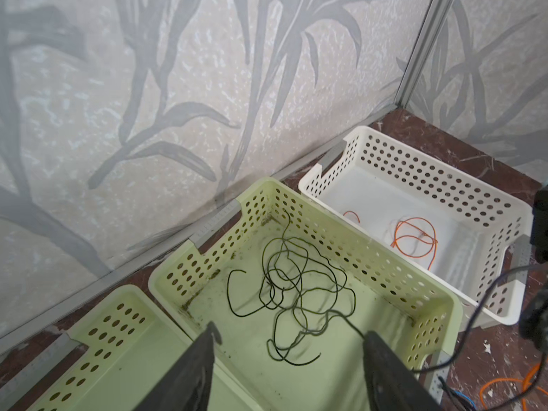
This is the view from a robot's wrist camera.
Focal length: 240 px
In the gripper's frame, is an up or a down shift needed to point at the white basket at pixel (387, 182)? down
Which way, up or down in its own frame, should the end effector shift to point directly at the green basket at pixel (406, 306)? down
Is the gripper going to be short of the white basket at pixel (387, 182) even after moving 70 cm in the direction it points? no
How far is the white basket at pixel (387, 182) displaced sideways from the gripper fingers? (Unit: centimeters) right: 20 cm
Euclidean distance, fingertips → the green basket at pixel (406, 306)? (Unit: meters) 0.29 m
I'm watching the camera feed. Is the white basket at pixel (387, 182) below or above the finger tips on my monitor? above
